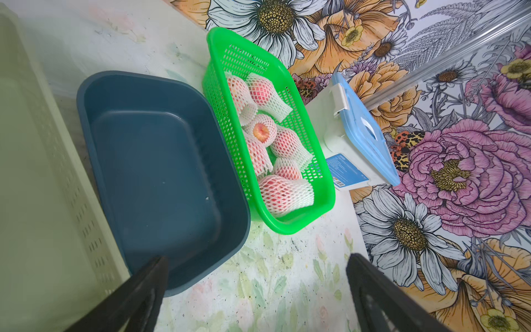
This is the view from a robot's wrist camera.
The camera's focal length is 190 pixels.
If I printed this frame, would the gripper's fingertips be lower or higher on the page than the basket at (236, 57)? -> lower
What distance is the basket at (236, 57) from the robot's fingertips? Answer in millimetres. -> 420 mm
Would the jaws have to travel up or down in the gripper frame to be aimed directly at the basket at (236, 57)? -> up
